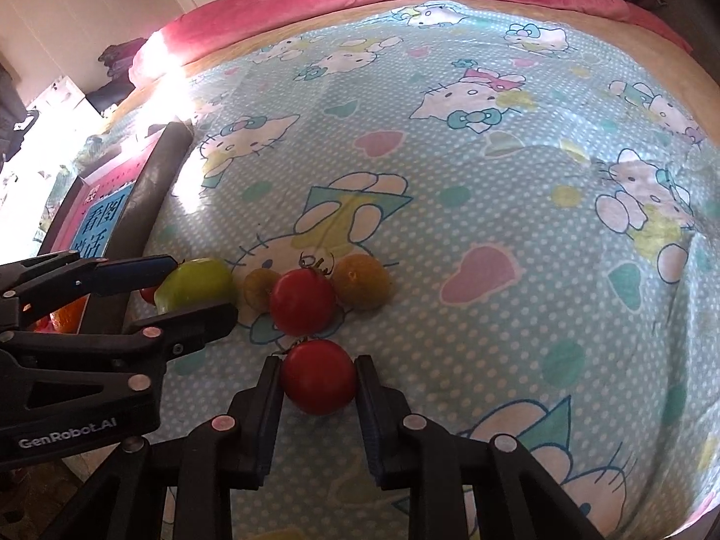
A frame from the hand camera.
Q: The red tomato located at (318, 376): how wide? Answer in inches. Just the number.
A: 1.1
Q: Depth estimate for the red tomato located at (318, 376), please. Answer in inches. Just the number.
A: 4.0
